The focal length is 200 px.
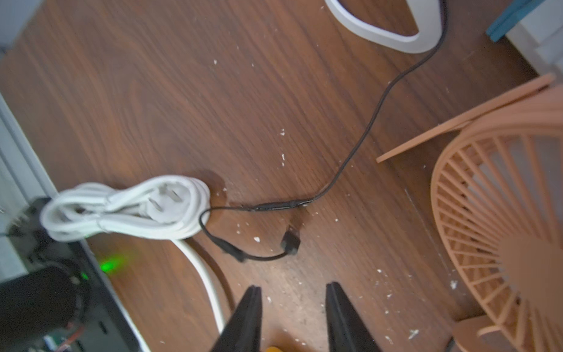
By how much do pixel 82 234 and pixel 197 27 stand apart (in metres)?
0.210

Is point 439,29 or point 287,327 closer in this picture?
point 439,29

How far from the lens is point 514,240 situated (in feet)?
0.283

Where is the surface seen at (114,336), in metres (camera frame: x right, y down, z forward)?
(-0.178, 0.160, 0.217)

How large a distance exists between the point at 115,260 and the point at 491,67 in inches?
14.69

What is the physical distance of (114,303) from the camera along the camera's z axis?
22.3cm

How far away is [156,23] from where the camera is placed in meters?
0.204

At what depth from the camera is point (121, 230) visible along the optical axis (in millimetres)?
176

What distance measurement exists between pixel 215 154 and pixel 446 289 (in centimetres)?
21.8

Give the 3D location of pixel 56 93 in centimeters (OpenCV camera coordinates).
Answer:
(-25.4, -8.6, 23.4)

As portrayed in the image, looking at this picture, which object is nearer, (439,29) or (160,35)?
(439,29)

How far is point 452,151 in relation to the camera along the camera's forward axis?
0.095 m

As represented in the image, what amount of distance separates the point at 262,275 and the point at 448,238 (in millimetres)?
146

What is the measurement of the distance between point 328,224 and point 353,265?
38 mm

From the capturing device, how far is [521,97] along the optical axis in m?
0.073

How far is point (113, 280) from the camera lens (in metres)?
0.224

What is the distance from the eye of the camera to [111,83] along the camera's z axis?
21.8 cm

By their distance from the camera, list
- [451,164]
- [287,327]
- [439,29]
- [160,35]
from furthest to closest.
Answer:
[160,35], [287,327], [439,29], [451,164]

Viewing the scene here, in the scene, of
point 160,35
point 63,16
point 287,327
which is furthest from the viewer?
point 63,16

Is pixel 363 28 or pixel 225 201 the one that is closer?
pixel 363 28

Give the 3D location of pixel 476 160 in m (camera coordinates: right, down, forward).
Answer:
(0.088, -0.006, 0.091)

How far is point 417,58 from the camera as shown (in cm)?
15.5

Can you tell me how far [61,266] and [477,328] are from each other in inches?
14.90
